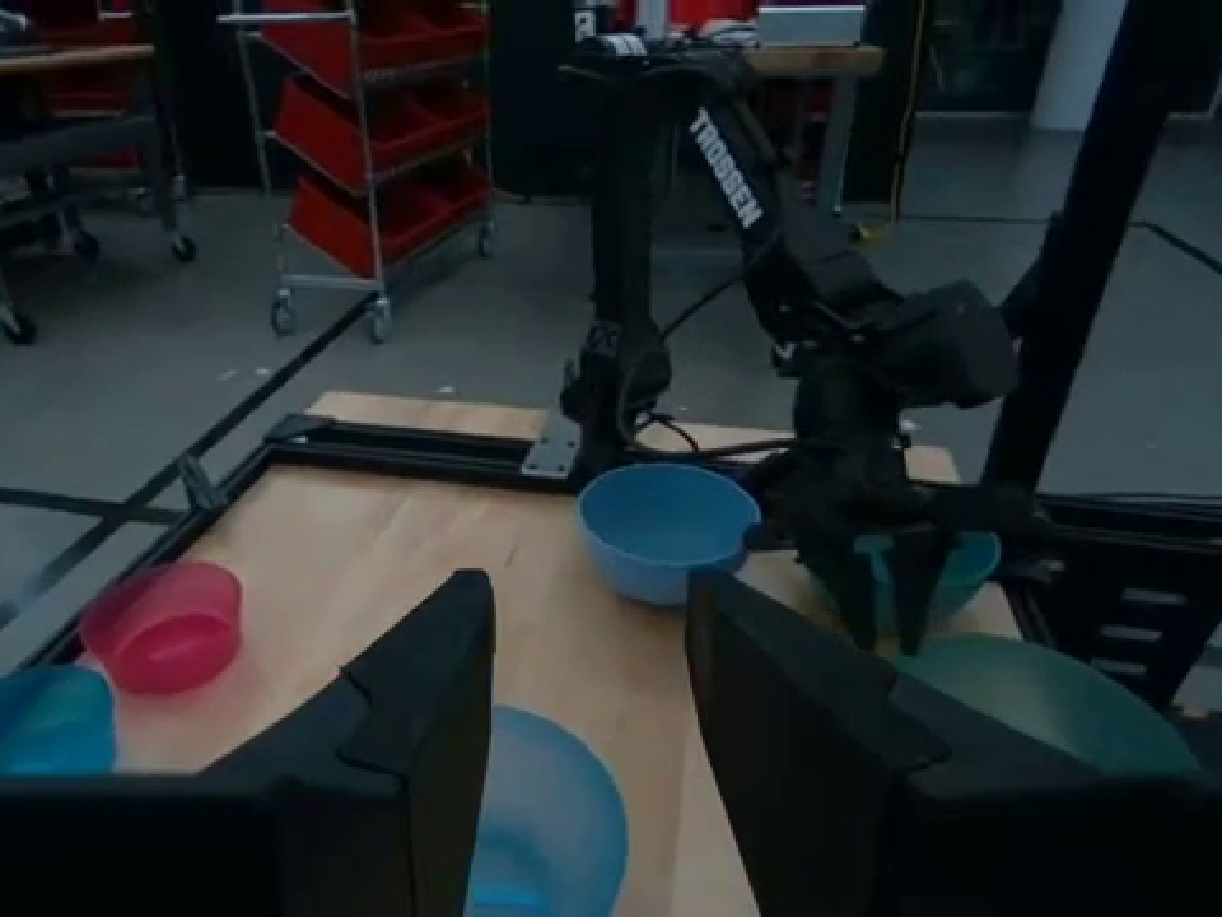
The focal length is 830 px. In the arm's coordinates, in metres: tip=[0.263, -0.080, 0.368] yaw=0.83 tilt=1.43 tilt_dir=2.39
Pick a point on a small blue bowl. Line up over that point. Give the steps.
Small blue bowl: at (551, 831)
Going straight down, the gripper lands: below the image
Offset right in the image ≈ 0.020 m
Offset up in the image ≈ 0.243 m
Image right, in the arm's axes = (cos(yaw), sin(yaw)) = (cos(0.83), sin(0.83)) = (0.675, 0.738)
Image up, in the arm's axes = (-sin(yaw), cos(yaw)) = (-0.738, 0.675)
Move = offset right · image right + offset up · image up = 0.020 · (0.675, 0.738) + 0.243 · (-0.738, 0.675) = (-0.166, 0.179) m
Goal = tip + move = (0.263, -0.080) + (-0.166, 0.179) = (0.097, 0.099) m
Distance to move = √((-0.166)² + 0.179²) = 0.244 m
Already lined up (within 0.02 m)? 0.244 ≥ 0.02, so no
